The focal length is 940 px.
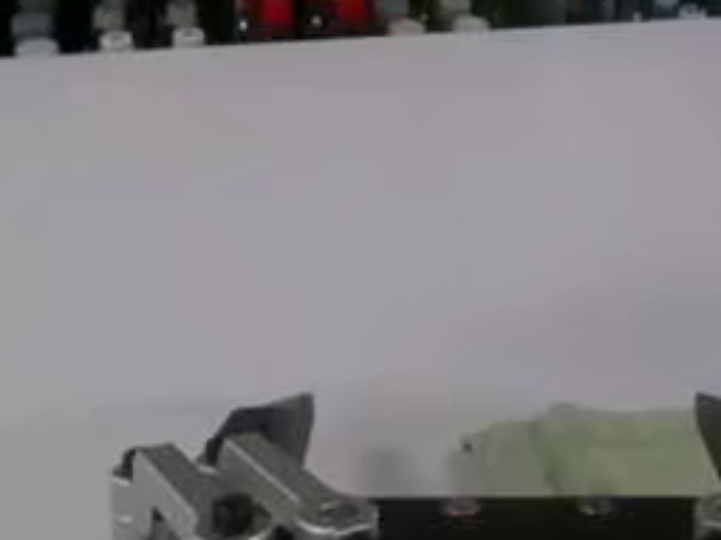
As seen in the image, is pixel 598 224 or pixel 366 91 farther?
pixel 366 91

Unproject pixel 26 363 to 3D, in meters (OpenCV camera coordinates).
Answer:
(-0.090, 0.025, 0.267)

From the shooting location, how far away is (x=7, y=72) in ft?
1.296

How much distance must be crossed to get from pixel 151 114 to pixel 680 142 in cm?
21.1

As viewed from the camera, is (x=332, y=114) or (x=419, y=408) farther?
(x=332, y=114)

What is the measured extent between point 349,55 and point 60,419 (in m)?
0.224

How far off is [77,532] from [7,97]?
0.700 ft

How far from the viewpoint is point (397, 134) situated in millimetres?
365

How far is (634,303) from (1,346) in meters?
0.187

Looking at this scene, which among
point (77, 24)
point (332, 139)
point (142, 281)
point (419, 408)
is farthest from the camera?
point (77, 24)

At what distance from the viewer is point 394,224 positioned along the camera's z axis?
0.319m

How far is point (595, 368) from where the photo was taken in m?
0.267

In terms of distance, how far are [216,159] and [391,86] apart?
90 mm

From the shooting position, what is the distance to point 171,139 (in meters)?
0.358

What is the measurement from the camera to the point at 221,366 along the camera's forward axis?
10.52 inches

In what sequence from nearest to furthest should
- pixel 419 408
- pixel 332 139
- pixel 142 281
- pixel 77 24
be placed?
1. pixel 419 408
2. pixel 142 281
3. pixel 332 139
4. pixel 77 24

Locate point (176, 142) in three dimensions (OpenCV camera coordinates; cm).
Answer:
(-6.8, -4.8, 35.6)

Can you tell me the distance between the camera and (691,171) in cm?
35.0

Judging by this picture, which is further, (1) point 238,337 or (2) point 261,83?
(2) point 261,83

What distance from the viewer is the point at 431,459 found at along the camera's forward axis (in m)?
0.242

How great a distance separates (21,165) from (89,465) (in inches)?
5.62

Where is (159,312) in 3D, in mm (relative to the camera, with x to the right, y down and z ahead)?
(-58, 12, 283)

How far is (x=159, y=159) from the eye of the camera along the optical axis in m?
0.347
